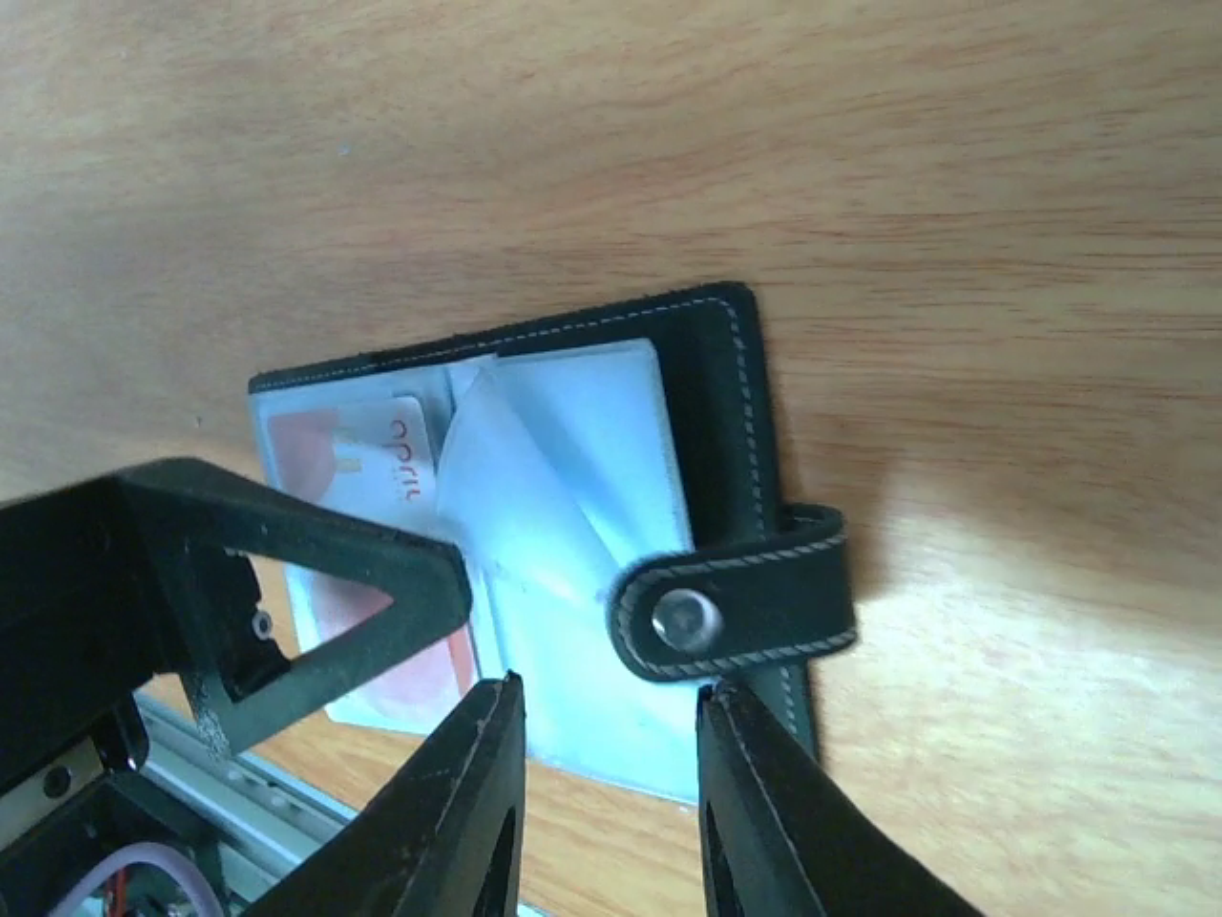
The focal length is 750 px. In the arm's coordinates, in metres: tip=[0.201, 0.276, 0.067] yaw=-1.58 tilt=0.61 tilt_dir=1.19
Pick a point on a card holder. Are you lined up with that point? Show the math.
Card holder: pixel (745, 606)
Spot straight below the gripper: (712, 629)
Error right in the image ≈ 0.004 m
Error up in the image ≈ 0.004 m
Image right, in the arm's axes = (cos(yaw), sin(yaw)) = (cos(-1.58), sin(-1.58)) = (-0.009, -1.000)
Image up, in the arm's axes = (-sin(yaw), cos(yaw)) = (1.000, -0.009)
Move = error right × image right + error up × image up = 0.004 × (-0.009, -1.000) + 0.004 × (1.000, -0.009) = (0.004, -0.004) m
New position = tip + move = (0.201, 0.276) + (0.004, -0.004) = (0.205, 0.272) m
Length of the move = √(0.004² + (-0.004)²) = 0.006 m
Lined up (within 0.02 m)? 0.006 < 0.02, so yes
